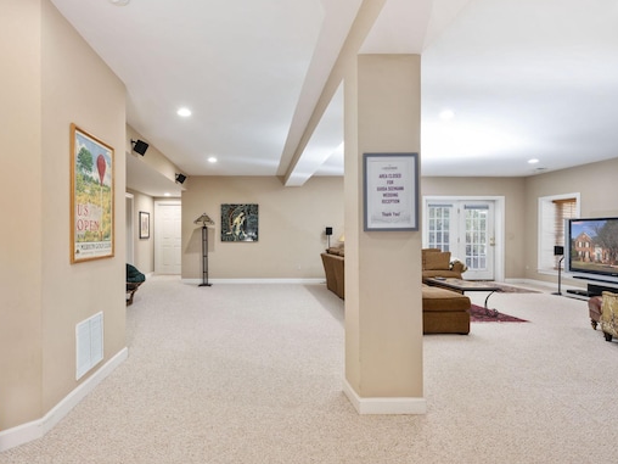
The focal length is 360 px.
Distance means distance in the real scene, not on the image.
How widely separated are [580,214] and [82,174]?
8836 mm

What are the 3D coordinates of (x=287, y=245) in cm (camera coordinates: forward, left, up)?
(871, 55, -33)

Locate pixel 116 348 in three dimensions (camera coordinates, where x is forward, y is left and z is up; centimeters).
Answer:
(305, 173, -104)

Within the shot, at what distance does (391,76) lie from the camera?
2.39 metres

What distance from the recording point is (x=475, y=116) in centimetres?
450

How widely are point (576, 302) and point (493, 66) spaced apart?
528 centimetres

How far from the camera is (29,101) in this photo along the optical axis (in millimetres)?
1930

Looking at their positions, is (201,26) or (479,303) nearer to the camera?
(201,26)

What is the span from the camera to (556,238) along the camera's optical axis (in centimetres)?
874

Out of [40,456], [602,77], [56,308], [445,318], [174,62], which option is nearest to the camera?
[40,456]

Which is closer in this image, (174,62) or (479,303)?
(174,62)

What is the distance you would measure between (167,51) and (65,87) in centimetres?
84

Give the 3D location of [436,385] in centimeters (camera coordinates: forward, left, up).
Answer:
(289, -98, -120)

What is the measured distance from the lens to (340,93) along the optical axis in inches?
115

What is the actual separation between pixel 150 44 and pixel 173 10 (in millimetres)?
502

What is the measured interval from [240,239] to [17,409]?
21.9ft

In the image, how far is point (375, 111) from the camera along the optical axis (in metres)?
2.37

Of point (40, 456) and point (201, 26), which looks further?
point (201, 26)

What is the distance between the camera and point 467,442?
2.13 metres

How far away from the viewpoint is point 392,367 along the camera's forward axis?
2387 mm

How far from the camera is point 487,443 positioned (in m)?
2.13

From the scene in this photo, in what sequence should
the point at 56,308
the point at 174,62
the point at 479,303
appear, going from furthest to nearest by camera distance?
the point at 479,303, the point at 174,62, the point at 56,308

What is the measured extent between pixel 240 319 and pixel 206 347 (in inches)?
49.0
